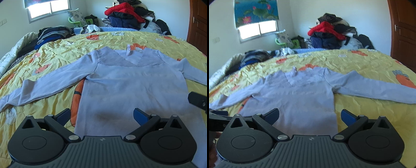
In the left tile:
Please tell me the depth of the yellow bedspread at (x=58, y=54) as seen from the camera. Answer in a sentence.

From where the picture was taken, the yellow bedspread at (x=58, y=54) is about 42.3 cm away.

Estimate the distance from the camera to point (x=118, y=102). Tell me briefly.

The depth of point (x=118, y=102) is 19.8 cm.

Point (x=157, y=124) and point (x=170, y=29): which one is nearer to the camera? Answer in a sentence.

Checking point (x=157, y=124) against point (x=170, y=29), the one with less depth is point (x=157, y=124).

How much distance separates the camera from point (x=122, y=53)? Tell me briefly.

Measured from the camera, point (x=122, y=53) is 35.5 cm away.

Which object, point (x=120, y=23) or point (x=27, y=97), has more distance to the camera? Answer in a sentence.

Given point (x=120, y=23) and point (x=27, y=97), the farther one from the lens is point (x=120, y=23).

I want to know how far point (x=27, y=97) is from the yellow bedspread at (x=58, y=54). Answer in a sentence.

The 3D distance between point (x=27, y=97) and the yellow bedspread at (x=58, y=54) comes to 27.4 cm.

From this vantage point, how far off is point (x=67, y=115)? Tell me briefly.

The depth at point (x=67, y=115) is 12.5 cm.

